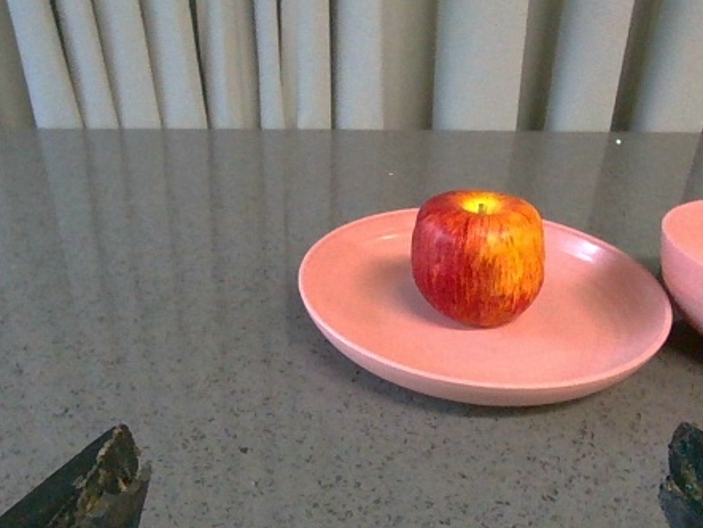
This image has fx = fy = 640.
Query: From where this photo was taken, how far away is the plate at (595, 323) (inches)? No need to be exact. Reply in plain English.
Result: In camera coordinates, the plate at (595, 323) has a depth of 14 inches.
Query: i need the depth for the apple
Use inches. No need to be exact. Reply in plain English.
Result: From the viewpoint of this photo, the apple is 12 inches away.
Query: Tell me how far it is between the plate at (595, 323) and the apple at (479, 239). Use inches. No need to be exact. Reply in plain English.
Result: In the real scene, the plate at (595, 323) and the apple at (479, 239) are separated by 4 inches, point to point.
